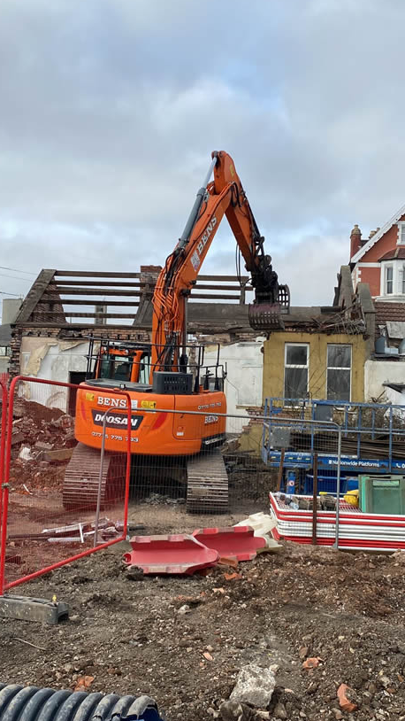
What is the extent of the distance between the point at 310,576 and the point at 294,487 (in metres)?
4.29

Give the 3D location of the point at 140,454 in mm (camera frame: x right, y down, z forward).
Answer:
(-1100, 1662, 10564)

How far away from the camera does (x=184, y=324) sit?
11.1 meters

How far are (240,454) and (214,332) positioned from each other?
18.4ft

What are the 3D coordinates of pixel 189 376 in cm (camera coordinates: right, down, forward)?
(-23, 28, 1093)

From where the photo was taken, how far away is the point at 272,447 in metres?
11.3

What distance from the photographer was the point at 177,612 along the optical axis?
18.8ft

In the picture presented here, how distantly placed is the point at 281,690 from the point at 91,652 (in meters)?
1.57

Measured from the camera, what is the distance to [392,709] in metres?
4.02

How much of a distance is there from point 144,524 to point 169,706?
534cm

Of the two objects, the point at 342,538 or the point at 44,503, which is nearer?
the point at 342,538

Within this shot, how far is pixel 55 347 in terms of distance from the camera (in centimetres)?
2003

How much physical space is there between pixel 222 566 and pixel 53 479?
5.93 metres

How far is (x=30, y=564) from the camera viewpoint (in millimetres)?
6656

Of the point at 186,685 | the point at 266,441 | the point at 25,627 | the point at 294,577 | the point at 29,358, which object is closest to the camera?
the point at 186,685

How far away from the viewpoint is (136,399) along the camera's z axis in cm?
1009

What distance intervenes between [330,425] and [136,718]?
6.85 metres

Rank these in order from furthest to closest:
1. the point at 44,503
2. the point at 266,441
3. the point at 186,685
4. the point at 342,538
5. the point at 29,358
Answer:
the point at 29,358 > the point at 266,441 > the point at 44,503 > the point at 342,538 > the point at 186,685

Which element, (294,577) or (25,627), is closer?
(25,627)

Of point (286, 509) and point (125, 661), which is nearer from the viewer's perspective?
point (125, 661)

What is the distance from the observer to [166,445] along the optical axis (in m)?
10.2

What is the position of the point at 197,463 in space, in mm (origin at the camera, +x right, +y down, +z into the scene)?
(-88, 1865, 10825)

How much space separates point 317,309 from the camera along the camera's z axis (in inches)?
808
